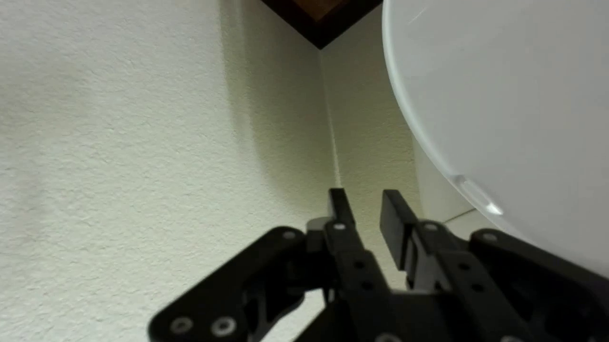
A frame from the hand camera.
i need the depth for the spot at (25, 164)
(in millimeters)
That's 362 mm.
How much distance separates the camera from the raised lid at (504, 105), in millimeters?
The camera is 346 mm from the raised lid at (504, 105).
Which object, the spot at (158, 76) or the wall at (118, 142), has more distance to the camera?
It would be the spot at (158, 76).
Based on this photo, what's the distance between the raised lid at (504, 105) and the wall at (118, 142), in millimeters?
Best guess: 447 mm.
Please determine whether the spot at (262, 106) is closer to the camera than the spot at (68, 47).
No.
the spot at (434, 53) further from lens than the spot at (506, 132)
Yes.
